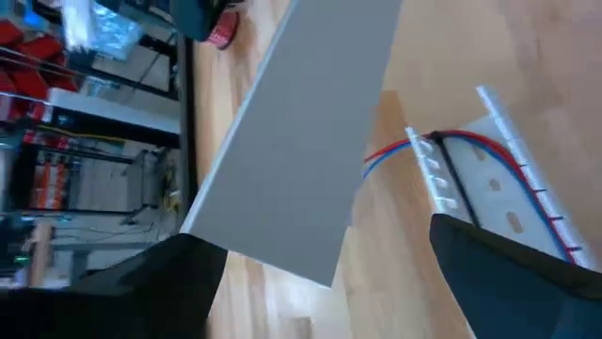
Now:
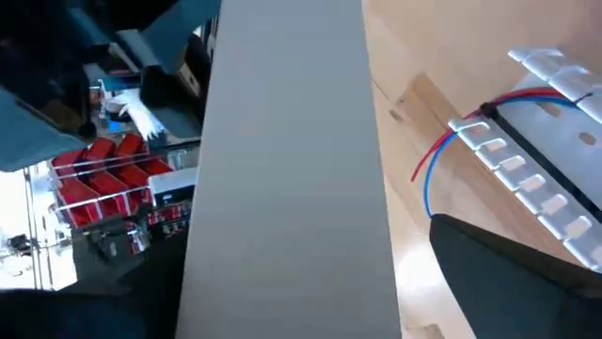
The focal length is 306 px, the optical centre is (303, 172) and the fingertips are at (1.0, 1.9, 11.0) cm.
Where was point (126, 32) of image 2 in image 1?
out of view
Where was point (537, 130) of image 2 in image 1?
[465, 166]
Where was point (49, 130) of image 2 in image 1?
out of view
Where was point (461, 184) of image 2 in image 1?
[386, 194]
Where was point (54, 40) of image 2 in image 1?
out of view
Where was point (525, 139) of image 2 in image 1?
[454, 169]
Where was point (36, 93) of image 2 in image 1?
out of view
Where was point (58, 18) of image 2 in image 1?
out of view
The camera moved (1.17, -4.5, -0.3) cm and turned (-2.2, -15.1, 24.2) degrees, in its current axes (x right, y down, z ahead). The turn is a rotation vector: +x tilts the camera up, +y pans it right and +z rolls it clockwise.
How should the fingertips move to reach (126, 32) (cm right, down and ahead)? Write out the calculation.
In image 1: out of view, so can't triangulate
Depth by eye: about 12.7 cm
Right of the camera: about -7.5 cm
Down from the camera: about -5.9 cm
From the fingertips = (right, down, depth) - fingertips = (-7.5, -5.9, 12.7) - (1.0, 1.9, 11.0) = (-8.5, -7.8, 1.7) cm
Between the fingers? no
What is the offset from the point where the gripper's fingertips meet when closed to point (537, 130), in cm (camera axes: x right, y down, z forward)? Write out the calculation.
In image 1: (465, 166)
Lens distortion: small
Corrected for the turn = (465, 166) rotated by (2.2, 15.1, -24.2) degrees = (563, 53)
Disparity in y = 53 - 130 = -77 px
Pixels from centre = 53 - 172 = -119 px
Depth = (focal length * move down - pixels from centre * move ahead) / disparity = (306 * (-4.5) - (-119) * (-0.3)) / (-77) = (-1377 - 35.7) / (-77) = -1412.7 / (-77) = 18.3 cm
Right of the camera: about 14.2 cm
Down from the camera: about -2.5 cm
From the fingertips = (right, down, depth) - fingertips = (14.2, -2.5, 18.3) - (1.0, 1.9, 11.0) = (13.2, -4.4, 7.3) cm
Between the fingers? no
